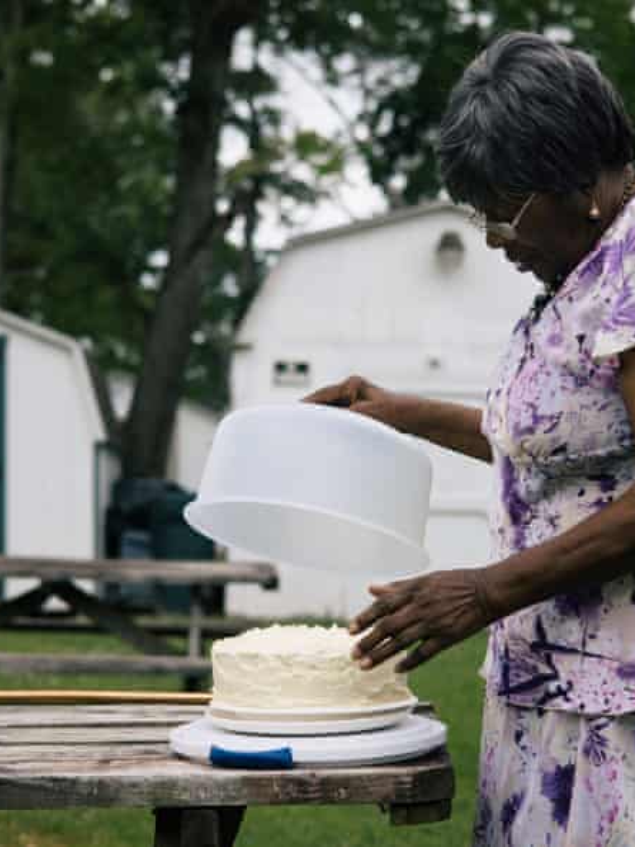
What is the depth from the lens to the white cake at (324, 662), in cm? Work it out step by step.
Edge pixels: (212, 677), (405, 677)
Real size across the line of sight: about 29.0 cm
Apparent size = 405 - 212 = 193 px
Focal length: about 1510 px
Distance from the camera = focal length * real size / apparent size = 1510 * 29.0 / 193 = 226.9 cm
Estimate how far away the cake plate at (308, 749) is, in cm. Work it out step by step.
Edge pixels: (169, 744), (446, 740)
Real size across the line of sight: about 39.6 cm
Apparent size = sqrt((446 - 169)^2 + (744 - 740)^2) = 277 px
Distance from the camera = focal length * real size / apparent size = 1510 * 39.6 / 277 = 215.9 cm
